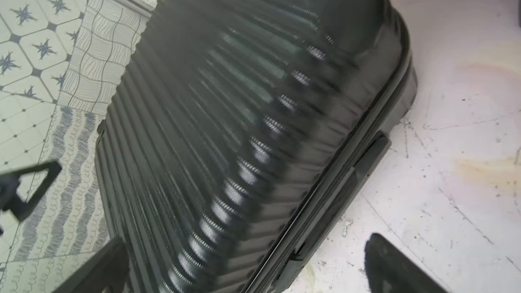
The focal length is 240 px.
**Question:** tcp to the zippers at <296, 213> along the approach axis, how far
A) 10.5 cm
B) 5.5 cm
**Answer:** A

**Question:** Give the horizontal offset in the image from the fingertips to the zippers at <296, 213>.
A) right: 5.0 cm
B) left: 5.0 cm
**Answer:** A

